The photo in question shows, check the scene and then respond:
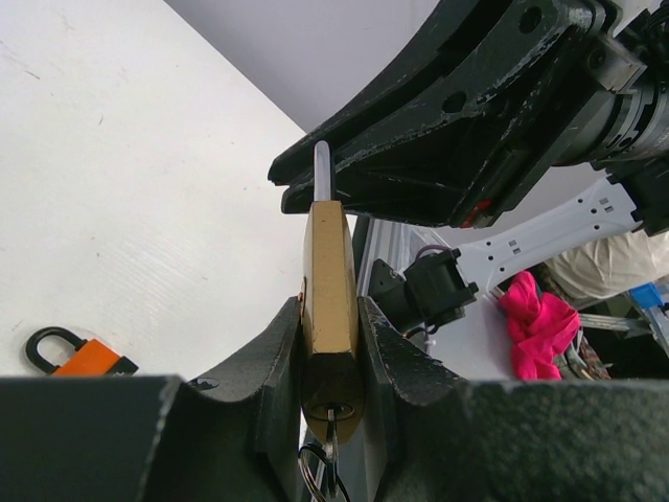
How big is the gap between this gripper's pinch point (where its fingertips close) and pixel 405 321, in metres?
0.425

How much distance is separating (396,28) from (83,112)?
461 millimetres

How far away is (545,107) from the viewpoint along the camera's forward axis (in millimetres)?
154

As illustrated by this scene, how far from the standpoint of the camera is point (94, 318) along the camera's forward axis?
33.2 cm

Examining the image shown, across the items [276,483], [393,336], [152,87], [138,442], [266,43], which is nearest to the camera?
[138,442]

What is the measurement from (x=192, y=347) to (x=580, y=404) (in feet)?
1.269

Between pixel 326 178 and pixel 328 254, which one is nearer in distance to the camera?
pixel 328 254

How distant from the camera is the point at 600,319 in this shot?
2798 millimetres

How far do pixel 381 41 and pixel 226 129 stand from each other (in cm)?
28.9

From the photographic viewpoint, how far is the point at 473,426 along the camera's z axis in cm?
3.2

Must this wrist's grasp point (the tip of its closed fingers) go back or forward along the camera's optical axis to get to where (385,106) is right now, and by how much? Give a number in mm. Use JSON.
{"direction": "forward", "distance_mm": 19}

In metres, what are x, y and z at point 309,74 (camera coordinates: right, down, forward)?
(-0.046, -0.311, 0.695)

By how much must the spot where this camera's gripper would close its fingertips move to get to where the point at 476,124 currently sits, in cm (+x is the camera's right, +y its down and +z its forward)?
(5.9, -7.1, 1.8)

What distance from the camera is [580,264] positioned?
1.903 m

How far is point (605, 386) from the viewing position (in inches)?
1.35

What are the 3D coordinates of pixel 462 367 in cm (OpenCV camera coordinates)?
(21.4, 18.8, 69.9)

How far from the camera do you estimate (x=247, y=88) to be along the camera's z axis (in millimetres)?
647

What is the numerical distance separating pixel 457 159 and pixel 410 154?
24 mm

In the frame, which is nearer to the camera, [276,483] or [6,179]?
[276,483]

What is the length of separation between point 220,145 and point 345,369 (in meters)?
0.500

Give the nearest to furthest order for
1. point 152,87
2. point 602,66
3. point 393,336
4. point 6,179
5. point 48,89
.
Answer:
point 393,336 → point 602,66 → point 6,179 → point 48,89 → point 152,87

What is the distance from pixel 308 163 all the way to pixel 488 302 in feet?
2.662

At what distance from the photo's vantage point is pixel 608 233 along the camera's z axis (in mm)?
448

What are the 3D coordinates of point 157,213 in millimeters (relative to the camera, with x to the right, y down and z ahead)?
(-186, -45, 422)

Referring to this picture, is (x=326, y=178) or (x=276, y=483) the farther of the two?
(x=326, y=178)

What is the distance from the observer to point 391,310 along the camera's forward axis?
563 mm

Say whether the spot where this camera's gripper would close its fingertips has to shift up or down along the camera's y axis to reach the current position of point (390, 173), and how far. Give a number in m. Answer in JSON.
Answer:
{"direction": "up", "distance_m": 0.053}
